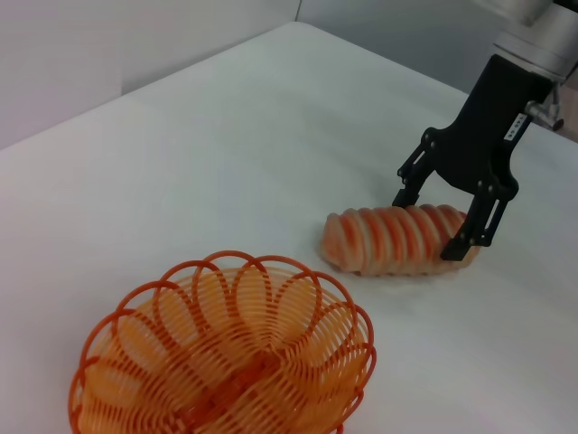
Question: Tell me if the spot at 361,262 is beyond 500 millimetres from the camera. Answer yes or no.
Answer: no

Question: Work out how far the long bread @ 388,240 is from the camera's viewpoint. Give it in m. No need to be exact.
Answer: 0.40 metres

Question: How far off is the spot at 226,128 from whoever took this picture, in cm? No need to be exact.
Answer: 54 centimetres

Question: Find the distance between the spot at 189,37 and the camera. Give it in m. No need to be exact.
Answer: 0.58 metres

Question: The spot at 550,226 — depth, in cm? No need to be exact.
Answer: 55 centimetres

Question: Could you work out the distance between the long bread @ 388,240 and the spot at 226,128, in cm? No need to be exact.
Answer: 22 centimetres

